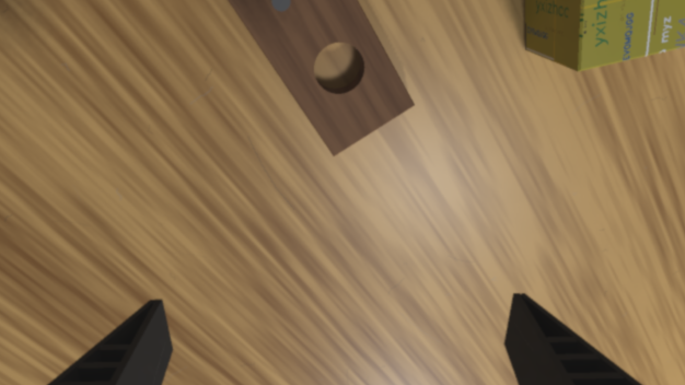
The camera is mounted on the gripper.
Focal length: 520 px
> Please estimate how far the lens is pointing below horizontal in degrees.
62°
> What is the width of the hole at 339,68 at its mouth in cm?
2.2 centimeters
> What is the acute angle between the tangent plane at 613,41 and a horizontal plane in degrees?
0°
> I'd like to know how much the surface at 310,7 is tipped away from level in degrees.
0°
